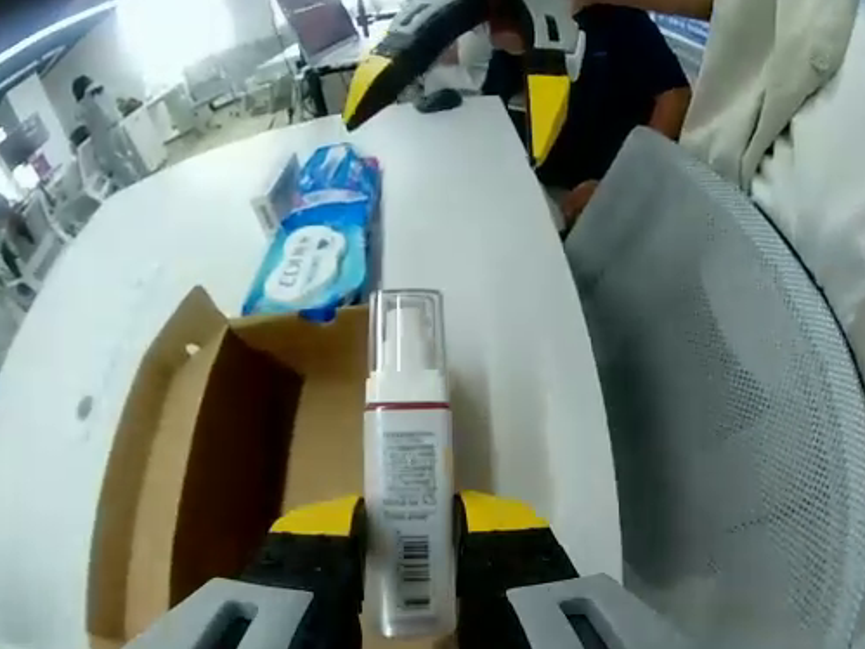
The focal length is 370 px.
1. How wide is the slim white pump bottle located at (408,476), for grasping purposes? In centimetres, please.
approximately 2.7 cm
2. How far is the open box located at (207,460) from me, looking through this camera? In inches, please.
approximately 8.0 in
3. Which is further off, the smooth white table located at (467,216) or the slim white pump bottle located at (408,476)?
the smooth white table
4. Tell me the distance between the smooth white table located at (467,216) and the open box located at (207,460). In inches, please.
approximately 14.4 in
